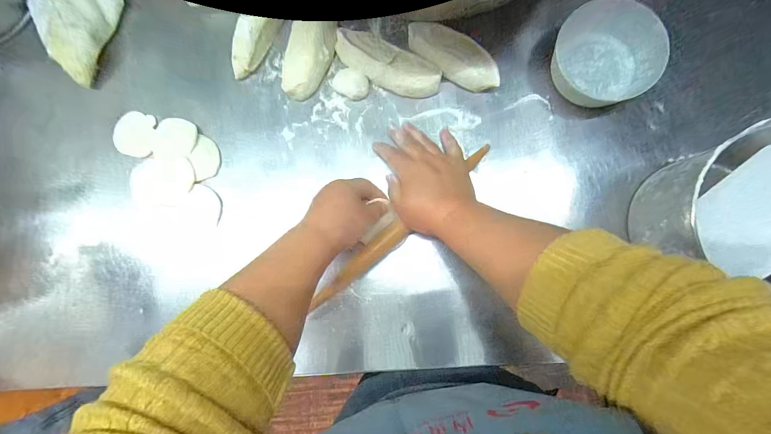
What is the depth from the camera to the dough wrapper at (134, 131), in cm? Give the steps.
Edges: (134, 110), (134, 157)
Real size across the line of sight ≈ 6.2 cm
Apparent size = 157 − 110 = 47 px
Focal length ≈ 350 px
Depth = focal length × real size / apparent size = 350 × 6.2 / 47 = 46.2 cm
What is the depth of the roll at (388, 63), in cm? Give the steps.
Edges: (336, 41), (439, 90)
Real size across the line of sight ≈ 14.2 cm
Apparent size = √((439 − 336)² + (90 − 41)²) = 114 px
Depth = focal length × real size / apparent size = 350 × 14.2 / 114 = 43.6 cm
